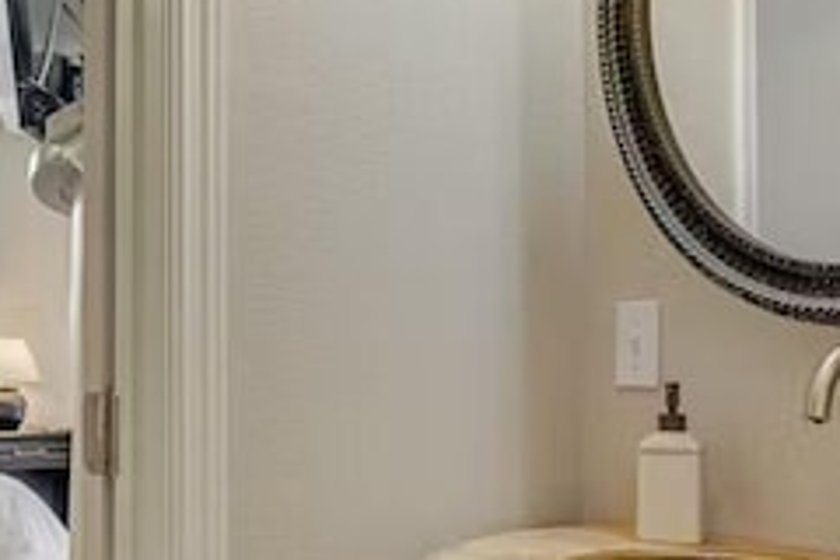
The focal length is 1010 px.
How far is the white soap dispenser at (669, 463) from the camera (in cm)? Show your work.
Endpoints: (669, 381), (668, 544)
Actual size ≈ 21.3 cm
Apparent size = √((669 - 668)² + (544 - 381)²) = 163 px
Distance = focal length × actual size / apparent size = 1010 × 21.3 / 163 = 132.0 cm
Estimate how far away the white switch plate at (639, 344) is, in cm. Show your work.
Endpoints: (636, 299), (636, 390)
Actual size ≈ 13.3 cm
Apparent size = 390 - 299 = 91 px
Distance = focal length × actual size / apparent size = 1010 × 13.3 / 91 = 147.6 cm
